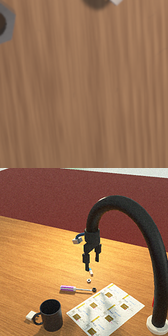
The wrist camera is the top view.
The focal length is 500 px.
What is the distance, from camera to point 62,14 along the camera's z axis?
0.749 ft

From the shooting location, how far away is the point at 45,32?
23.0cm

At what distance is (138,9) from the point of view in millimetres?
234

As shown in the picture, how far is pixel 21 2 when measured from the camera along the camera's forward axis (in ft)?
0.731

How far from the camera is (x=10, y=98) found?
0.783 ft
